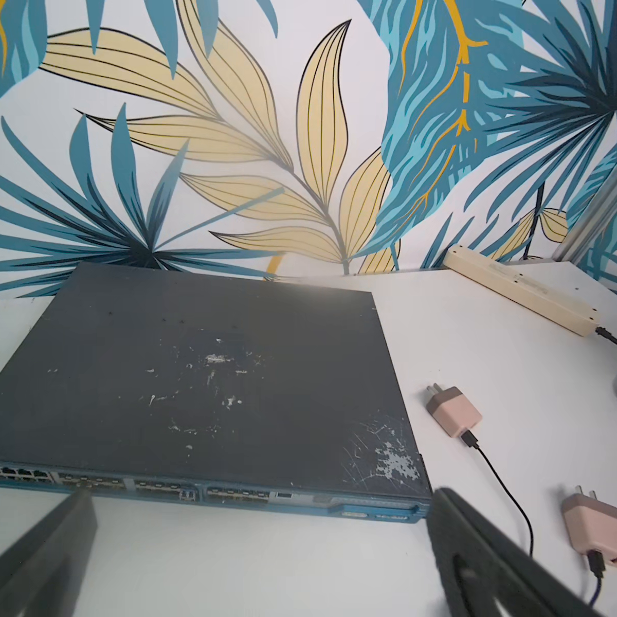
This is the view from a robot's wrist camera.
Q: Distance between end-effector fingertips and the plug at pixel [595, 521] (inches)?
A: 16.8
